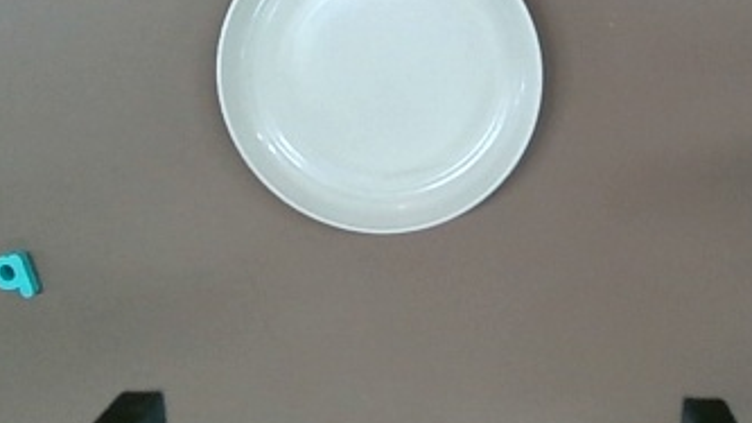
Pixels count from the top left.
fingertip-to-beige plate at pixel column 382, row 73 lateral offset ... 5 cm left
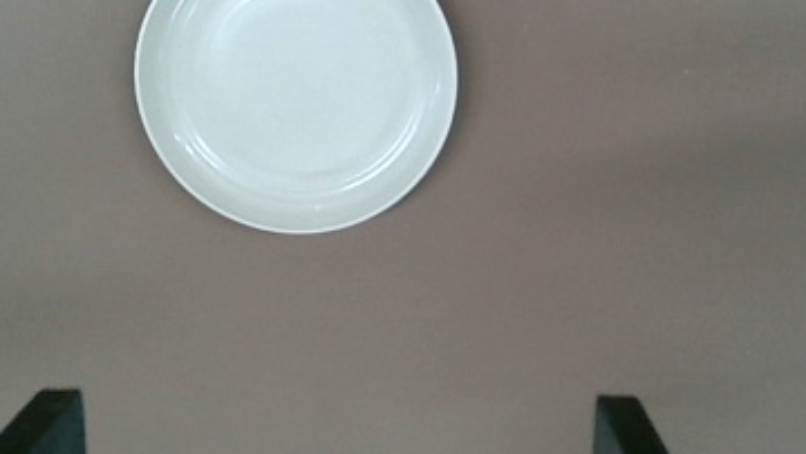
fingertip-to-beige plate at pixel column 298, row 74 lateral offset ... 5 cm left
